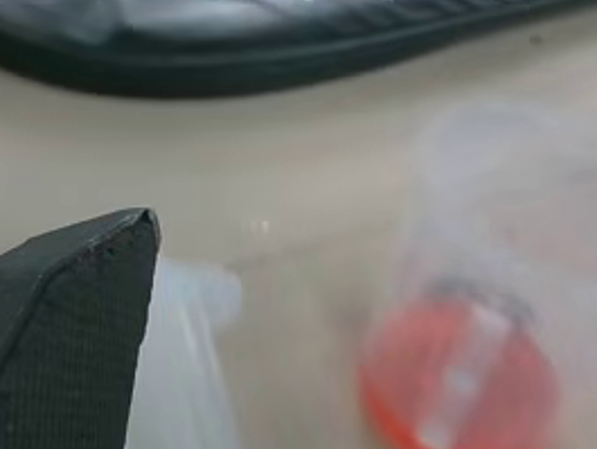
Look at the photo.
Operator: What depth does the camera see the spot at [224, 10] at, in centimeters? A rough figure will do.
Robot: 34 cm
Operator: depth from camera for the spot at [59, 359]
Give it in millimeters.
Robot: 76 mm
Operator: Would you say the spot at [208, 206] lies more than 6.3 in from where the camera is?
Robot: yes
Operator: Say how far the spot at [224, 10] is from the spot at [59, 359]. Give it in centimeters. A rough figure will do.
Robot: 28 cm
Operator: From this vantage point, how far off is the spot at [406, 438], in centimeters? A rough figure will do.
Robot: 22 cm
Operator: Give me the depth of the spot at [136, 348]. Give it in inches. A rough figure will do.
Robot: 4 in
